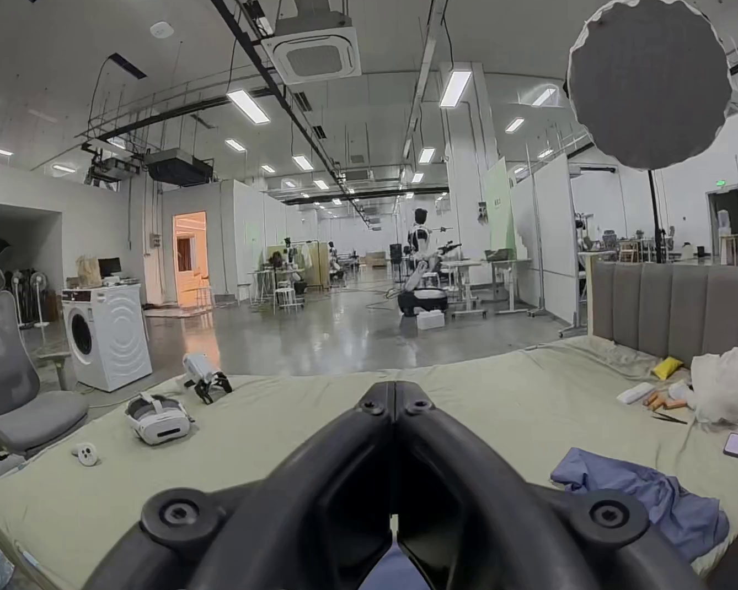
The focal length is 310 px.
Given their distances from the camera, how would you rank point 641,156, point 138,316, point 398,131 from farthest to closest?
point 398,131 → point 138,316 → point 641,156

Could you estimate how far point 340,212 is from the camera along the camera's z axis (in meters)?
7.408

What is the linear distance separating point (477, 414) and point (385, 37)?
639.1cm

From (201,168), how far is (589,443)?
25.832ft

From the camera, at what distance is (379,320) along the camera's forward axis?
4520mm

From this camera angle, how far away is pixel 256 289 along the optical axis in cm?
702.2

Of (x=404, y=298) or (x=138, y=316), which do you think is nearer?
(x=138, y=316)

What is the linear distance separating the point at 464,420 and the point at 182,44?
270.10 inches

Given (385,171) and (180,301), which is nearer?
(180,301)

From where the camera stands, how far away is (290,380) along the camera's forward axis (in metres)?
1.261

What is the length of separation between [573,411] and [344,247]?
698.3 centimetres

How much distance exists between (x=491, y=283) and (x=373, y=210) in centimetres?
355.9

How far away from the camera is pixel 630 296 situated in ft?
3.100

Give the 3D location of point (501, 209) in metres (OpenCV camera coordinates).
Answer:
(1.894, -1.199, 4.073)

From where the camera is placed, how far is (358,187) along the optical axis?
7666mm

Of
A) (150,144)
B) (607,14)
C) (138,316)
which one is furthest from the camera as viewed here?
(150,144)

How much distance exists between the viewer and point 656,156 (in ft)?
2.995

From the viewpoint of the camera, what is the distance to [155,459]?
0.647 metres

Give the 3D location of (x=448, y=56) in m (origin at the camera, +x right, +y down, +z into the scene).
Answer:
(1.601, -4.955, 5.077)

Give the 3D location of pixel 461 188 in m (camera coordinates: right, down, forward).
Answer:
(1.888, -2.158, 5.944)

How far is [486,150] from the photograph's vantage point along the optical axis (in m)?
5.741

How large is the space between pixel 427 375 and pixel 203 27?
246.46 inches

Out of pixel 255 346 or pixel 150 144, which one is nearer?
pixel 255 346
